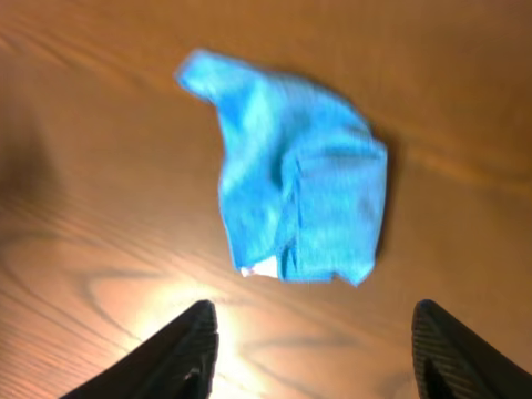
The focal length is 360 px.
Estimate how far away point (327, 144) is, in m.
0.357
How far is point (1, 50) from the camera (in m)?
0.419
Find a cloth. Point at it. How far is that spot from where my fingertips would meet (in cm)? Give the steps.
Where the fingertips would meet: at (309, 330), depth ~ 9.5 cm
Cloth: at (305, 165), depth ~ 35.2 cm
Ahead = object depth - fingertip depth = 35.2 - 9.5 = 25.7 cm
Right of the fingertips ~ -0.5 cm
Down from the fingertips ~ -6.6 cm
Total distance = sqrt(ahead**2 + right**2 + down**2) = sqrt(25.7**2 + (-0.5)**2 + (-6.6)**2) = 26.5 cm
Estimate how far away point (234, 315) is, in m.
0.360
